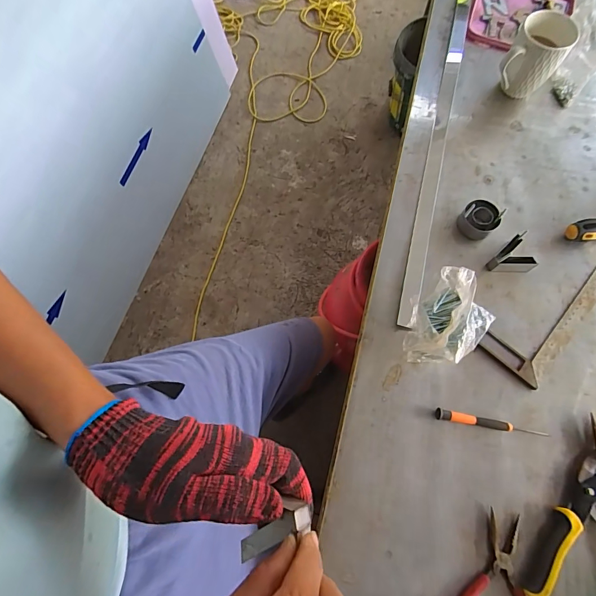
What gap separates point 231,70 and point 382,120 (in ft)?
2.174

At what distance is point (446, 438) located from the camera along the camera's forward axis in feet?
1.569

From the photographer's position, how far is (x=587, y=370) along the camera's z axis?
0.504 m

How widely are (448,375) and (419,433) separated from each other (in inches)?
3.49

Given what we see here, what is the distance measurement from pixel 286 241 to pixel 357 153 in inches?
19.66

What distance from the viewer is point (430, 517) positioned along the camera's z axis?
449 millimetres

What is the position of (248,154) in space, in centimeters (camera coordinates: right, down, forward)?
(-20.1, -58.6, 155.4)

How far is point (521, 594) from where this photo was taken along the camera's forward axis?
416mm

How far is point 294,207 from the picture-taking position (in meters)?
1.460

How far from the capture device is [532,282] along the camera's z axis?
0.550 metres

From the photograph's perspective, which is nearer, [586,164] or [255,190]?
[586,164]

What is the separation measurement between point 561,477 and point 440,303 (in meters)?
0.263

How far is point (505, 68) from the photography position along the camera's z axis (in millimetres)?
601

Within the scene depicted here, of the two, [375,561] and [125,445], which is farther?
[375,561]

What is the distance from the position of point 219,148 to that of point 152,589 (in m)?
1.475

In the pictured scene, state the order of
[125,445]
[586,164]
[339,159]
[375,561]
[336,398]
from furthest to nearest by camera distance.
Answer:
[339,159] → [336,398] → [586,164] → [375,561] → [125,445]

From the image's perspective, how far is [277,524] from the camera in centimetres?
26.4

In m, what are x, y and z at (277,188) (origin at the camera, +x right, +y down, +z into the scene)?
(-0.078, -0.429, 1.485)

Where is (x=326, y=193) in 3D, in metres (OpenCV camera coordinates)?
(0.116, -0.417, 1.500)

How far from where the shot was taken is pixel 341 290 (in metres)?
0.915

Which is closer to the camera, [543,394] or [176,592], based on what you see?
[176,592]

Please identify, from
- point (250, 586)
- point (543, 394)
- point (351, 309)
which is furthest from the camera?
point (351, 309)

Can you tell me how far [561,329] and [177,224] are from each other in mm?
1261
